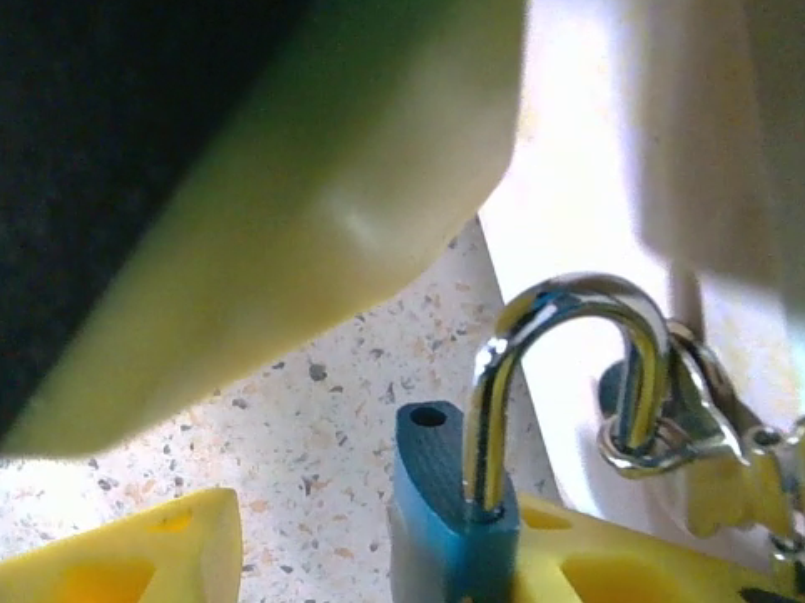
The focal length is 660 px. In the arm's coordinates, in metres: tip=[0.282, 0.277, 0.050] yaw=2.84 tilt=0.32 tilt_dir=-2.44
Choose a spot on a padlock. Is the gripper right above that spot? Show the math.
Padlock: at (451, 550)
Going straight down, the gripper lands at: (352, 521)
Gap right in the image ≈ 0.004 m
Gap up in the image ≈ 0.015 m (measured parallel to the ground, though from here the point appears below the landing spot)
Image right, in the arm's axes = (cos(yaw), sin(yaw)) = (cos(2.84), sin(2.84)) = (-0.955, 0.297)
Image up, in the arm's axes = (-sin(yaw), cos(yaw)) = (-0.297, -0.955)
Move = gap right · image right + gap up · image up = 0.004 · (-0.955, 0.297) + 0.015 · (-0.297, -0.955) = (-0.008, -0.013) m
Goal = tip + move = (0.282, 0.277) + (-0.008, -0.013) = (0.274, 0.264) m
Length of the move = √((-0.008)² + (-0.013)²) = 0.015 m
Lined up (within 0.02 m)? 0.015 < 0.02, so yes
